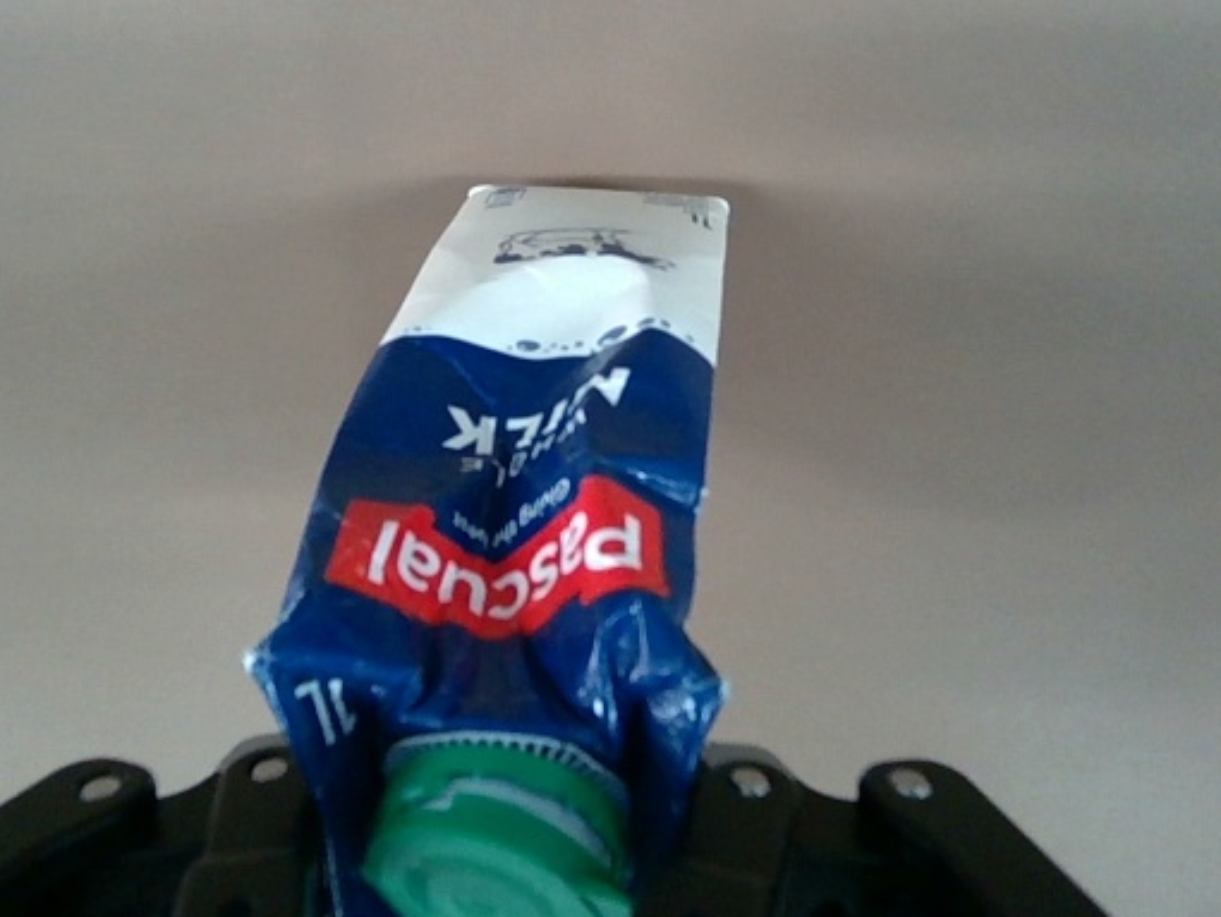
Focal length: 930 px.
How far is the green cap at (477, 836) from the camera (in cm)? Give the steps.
Actual size ≈ 2.8 cm
Endpoints: (372, 836), (623, 836)
Size in the image = 623 - 372 = 251 px
Depth = focal length × actual size / size in the image = 930 × 2.8 / 251 = 10.4 cm
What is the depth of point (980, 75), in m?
0.280
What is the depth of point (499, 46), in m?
0.288
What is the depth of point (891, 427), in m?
0.338
